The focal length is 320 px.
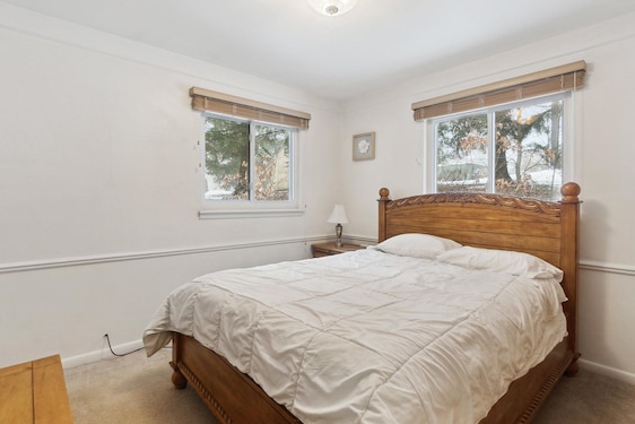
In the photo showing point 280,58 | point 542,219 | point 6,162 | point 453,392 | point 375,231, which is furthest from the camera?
point 375,231

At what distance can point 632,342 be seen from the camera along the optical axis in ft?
7.33

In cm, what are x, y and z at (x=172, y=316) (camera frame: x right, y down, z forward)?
(-88, 63, 192)

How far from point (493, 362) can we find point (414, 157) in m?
2.40

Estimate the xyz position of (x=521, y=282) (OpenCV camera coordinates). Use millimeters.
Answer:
(1199, 411, 1942)

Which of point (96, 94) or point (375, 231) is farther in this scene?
point (375, 231)

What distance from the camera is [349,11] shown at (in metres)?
2.13

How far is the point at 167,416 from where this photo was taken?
1769 millimetres

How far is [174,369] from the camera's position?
6.67 feet

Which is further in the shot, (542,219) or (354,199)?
(354,199)

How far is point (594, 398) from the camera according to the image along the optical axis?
6.72 ft

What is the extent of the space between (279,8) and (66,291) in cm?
245

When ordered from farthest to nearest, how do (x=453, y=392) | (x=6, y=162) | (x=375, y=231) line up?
(x=375, y=231) > (x=6, y=162) > (x=453, y=392)

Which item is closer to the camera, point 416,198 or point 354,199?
point 416,198

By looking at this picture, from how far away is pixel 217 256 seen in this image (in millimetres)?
3033

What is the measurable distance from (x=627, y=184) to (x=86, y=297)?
12.7 feet

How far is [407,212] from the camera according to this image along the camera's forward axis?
127 inches

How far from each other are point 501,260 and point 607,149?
108 centimetres

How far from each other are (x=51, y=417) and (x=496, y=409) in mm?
1617

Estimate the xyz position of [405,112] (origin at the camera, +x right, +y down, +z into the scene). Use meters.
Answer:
(0.92, -1.06, 3.43)

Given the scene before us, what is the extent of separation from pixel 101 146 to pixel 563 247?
3.40 m

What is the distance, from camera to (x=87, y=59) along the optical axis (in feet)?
7.48

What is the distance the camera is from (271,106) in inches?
131
